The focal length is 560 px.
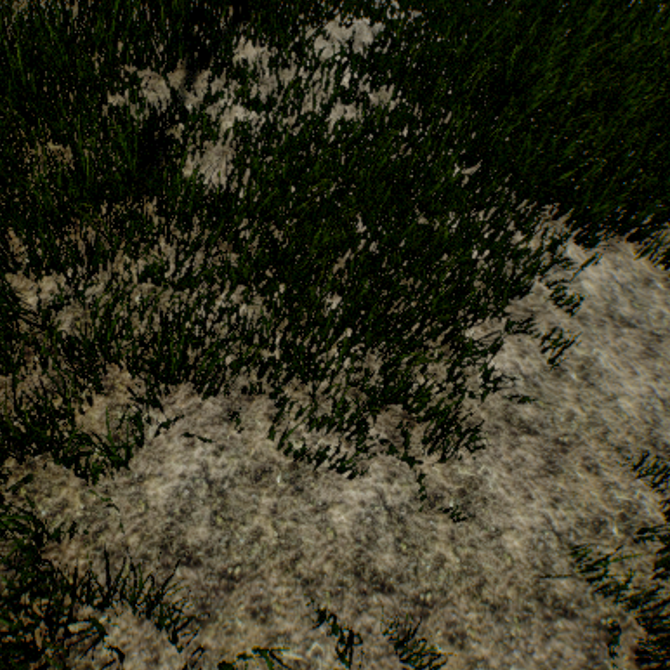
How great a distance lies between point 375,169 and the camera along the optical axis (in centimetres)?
429

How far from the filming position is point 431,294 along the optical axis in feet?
13.1

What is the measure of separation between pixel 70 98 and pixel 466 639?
444 cm

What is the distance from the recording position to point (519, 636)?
3121 mm

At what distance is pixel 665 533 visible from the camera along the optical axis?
3.58m

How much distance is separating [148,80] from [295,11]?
1.80 m

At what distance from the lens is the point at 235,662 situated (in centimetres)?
247

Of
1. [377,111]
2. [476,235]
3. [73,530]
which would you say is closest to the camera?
[73,530]

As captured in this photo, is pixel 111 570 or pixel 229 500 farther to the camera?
pixel 229 500

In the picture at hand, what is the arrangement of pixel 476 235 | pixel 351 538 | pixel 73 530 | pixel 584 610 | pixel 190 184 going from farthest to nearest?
1. pixel 476 235
2. pixel 190 184
3. pixel 584 610
4. pixel 351 538
5. pixel 73 530

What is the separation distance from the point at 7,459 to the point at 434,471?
236 centimetres

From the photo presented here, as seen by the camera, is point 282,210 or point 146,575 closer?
point 146,575

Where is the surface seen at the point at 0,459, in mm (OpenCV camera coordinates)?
(-1676, 618, 2625)

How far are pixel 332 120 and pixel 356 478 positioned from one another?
3.15 metres

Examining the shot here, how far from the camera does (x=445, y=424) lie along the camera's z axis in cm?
335

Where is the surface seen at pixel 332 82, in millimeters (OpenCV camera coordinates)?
(-43, -2414, 5151)

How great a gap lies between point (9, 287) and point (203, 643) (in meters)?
2.16

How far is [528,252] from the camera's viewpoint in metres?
4.53

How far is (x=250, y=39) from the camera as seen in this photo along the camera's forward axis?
199 inches

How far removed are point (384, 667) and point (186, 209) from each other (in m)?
2.93

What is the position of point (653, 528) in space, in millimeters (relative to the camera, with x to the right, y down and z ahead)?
(1750, 1064, 3520)

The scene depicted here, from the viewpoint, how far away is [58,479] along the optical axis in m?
2.74

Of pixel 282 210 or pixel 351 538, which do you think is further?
pixel 282 210
